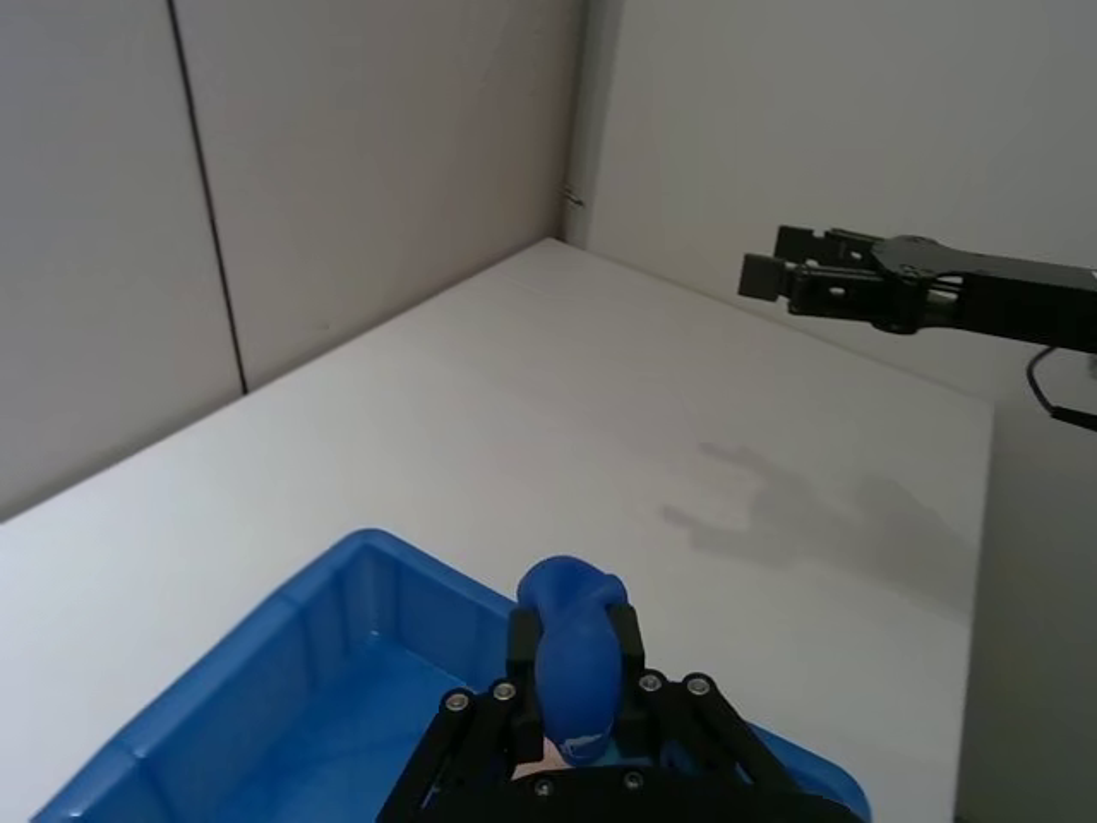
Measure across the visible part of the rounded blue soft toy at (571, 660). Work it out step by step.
Actual size ≈ 2.0 cm
Edge pixels: (535, 668), (619, 650)
Apparent size = √((619 − 535)² + (668 − 650)²) = 86 px
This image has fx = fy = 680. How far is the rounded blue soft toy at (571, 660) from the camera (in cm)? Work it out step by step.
Depth = focal length × actual size / apparent size = 680 × 2.0 / 86 = 15.8 cm
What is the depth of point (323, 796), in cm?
28.4
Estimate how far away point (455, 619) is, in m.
0.311
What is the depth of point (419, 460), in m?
0.467
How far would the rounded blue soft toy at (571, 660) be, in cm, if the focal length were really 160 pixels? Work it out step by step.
Depth = focal length × actual size / apparent size = 160 × 2.0 / 86 = 3.7 cm
